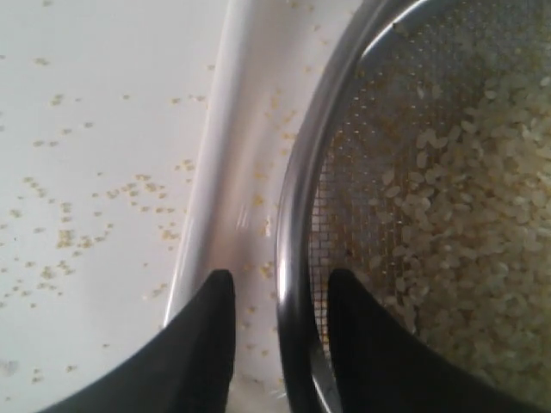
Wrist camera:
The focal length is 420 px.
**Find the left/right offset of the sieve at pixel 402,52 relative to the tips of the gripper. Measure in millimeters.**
right: 38

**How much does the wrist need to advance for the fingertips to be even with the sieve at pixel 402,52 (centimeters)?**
3.6

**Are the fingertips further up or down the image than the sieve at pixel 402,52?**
down

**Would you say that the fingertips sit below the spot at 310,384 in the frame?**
no

